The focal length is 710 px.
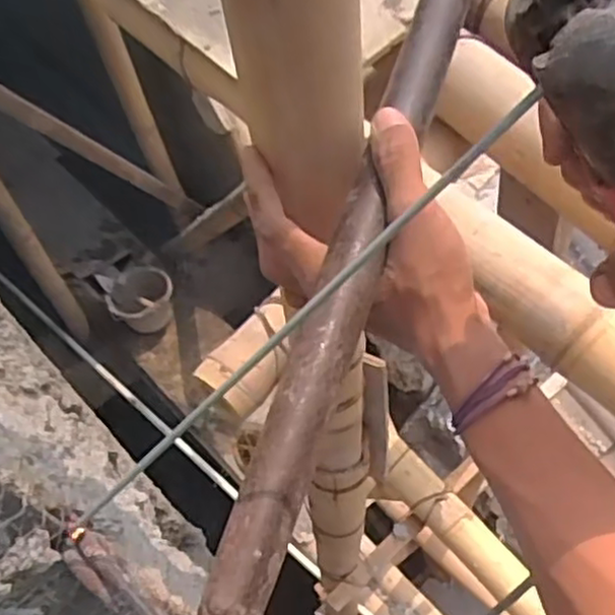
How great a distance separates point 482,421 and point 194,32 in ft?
1.818

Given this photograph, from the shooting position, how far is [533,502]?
1.065ft

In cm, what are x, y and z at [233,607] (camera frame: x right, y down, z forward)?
(-2.9, 11.9, 26.9)

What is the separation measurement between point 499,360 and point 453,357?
0.024 meters

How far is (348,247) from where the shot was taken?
1.171 feet

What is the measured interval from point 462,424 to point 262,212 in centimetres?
15.6

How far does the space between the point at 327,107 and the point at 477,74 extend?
0.393 meters

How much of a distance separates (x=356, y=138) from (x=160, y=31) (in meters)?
0.487

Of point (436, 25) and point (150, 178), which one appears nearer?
point (436, 25)

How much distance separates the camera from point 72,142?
2.536 meters

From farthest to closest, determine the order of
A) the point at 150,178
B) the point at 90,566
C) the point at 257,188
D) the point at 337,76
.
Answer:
the point at 150,178 → the point at 257,188 → the point at 337,76 → the point at 90,566

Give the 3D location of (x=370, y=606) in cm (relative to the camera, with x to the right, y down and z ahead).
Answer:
(21.8, 103.4, 230.5)

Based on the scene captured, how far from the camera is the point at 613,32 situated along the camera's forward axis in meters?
0.175

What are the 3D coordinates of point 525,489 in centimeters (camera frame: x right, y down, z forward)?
(10.6, 8.9, 32.7)

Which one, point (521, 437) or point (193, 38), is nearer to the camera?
point (521, 437)

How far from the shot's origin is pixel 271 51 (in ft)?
1.134

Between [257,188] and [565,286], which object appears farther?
[565,286]

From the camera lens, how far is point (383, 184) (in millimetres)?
370

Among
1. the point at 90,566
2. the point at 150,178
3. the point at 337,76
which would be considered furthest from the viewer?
the point at 150,178

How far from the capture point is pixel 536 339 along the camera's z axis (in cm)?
57.8

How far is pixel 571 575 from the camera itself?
29.7 cm

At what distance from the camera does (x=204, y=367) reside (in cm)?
64.4

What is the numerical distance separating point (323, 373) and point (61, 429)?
0.227m
